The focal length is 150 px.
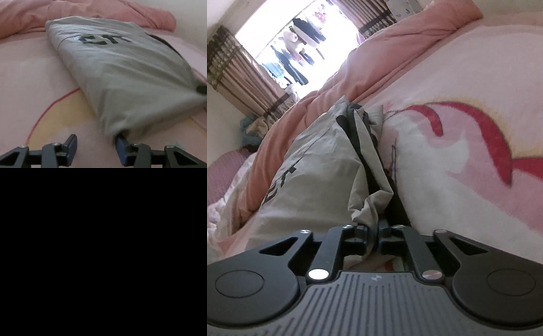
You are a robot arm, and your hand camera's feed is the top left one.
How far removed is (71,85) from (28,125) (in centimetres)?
10.4

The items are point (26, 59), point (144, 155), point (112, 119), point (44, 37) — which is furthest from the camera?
point (44, 37)

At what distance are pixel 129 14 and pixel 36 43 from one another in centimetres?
56.2

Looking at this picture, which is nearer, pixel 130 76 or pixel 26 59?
pixel 130 76

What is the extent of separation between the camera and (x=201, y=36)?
3.990ft

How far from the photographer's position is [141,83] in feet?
0.68

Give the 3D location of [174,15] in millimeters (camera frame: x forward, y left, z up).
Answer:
(1441, -790, 785)

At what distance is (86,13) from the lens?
2.177ft

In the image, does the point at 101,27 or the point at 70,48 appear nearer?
the point at 70,48

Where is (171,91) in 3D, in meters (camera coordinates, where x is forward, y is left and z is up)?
(0.217, -0.104, -0.010)

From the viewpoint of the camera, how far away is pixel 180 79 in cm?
26.1

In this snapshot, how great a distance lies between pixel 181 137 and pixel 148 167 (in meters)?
0.17

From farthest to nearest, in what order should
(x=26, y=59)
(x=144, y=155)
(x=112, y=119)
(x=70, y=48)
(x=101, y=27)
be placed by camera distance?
(x=101, y=27), (x=26, y=59), (x=70, y=48), (x=112, y=119), (x=144, y=155)

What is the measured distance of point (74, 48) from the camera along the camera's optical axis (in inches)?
10.20

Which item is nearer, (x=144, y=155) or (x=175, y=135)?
(x=144, y=155)

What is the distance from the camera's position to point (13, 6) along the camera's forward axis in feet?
1.50

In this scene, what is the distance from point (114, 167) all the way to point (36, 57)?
29.1 centimetres

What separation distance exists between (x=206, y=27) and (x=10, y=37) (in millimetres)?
1535

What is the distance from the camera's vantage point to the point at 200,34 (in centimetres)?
121.9

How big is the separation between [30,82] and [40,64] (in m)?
0.07

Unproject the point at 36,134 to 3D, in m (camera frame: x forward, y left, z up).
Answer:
(0.162, 0.080, -0.059)

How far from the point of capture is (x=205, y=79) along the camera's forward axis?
0.39 m

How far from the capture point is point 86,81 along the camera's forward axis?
0.20 m
